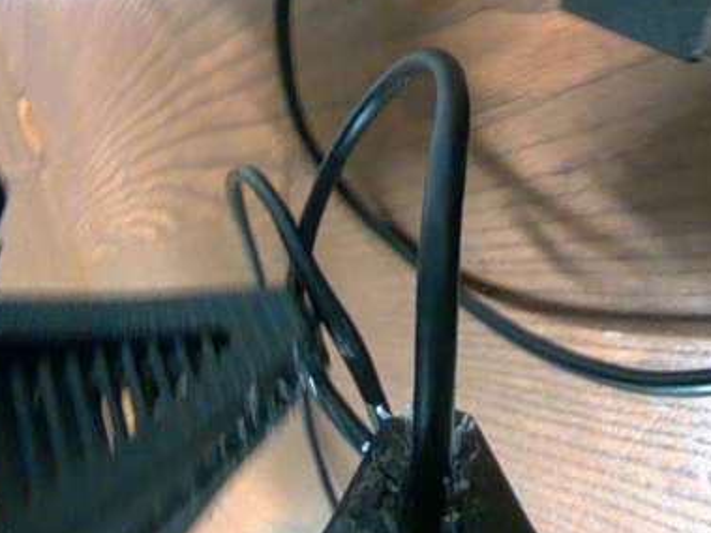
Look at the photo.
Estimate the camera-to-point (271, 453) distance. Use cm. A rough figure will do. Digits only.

36

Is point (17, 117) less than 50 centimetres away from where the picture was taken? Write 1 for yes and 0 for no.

0

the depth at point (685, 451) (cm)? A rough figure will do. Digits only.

12

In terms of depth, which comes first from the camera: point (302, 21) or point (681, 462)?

point (681, 462)

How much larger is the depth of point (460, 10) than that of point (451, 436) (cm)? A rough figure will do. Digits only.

5

